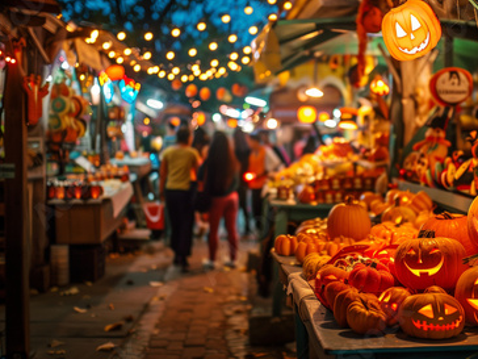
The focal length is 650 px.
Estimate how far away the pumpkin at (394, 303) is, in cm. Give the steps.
Edge pixels: (406, 288), (388, 325)
Physical span ≈ 22.2 cm
Span in the image = √((406 - 388)² + (325 - 288)²) = 41 px
Depth = focal length · physical span / span in the image = 650 · 22.2 / 41 = 352.0 cm
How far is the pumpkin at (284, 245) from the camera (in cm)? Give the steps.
Edge pixels: (273, 245), (298, 245)
Physical span ≈ 20.9 cm
Span in the image = 298 - 273 = 25 px
Depth = focal length · physical span / span in the image = 650 · 20.9 / 25 = 543.4 cm
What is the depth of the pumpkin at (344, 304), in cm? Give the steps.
Edge pixels: (352, 287), (340, 326)
Physical span ≈ 21.9 cm
Span in the image = √((352 - 340)² + (326 - 287)²) = 41 px
Depth = focal length · physical span / span in the image = 650 · 21.9 / 41 = 347.2 cm
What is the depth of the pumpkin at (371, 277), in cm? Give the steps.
Edge pixels: (347, 277), (394, 277)
Physical span ≈ 28.0 cm
Span in the image = 394 - 347 = 47 px
Depth = focal length · physical span / span in the image = 650 · 28.0 / 47 = 387.2 cm
